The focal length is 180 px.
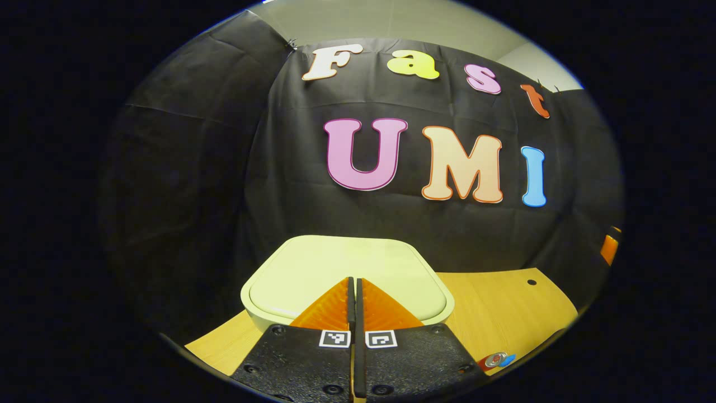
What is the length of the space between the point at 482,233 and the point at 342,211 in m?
0.573

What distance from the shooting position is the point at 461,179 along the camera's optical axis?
1.846 ft

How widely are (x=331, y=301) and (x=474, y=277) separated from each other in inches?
27.81

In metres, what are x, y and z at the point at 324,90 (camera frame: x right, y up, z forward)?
(-0.141, 0.552, 0.610)

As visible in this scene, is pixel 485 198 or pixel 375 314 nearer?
pixel 375 314

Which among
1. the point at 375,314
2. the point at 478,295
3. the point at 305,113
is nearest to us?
the point at 375,314

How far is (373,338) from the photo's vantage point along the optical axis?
0.061 metres

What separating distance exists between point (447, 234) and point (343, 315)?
629 millimetres

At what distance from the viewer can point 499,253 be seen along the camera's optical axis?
0.551 meters

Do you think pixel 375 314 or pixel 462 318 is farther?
pixel 462 318

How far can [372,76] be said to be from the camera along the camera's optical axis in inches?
22.05

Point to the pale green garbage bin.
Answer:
(347, 268)

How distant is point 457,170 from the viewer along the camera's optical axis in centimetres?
56.1

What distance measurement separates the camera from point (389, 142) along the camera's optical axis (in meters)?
0.596

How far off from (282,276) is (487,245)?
74.2cm

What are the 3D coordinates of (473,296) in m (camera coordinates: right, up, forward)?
(0.387, -0.350, 0.426)

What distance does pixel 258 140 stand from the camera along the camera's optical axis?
66.9 centimetres

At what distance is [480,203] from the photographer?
0.558 metres
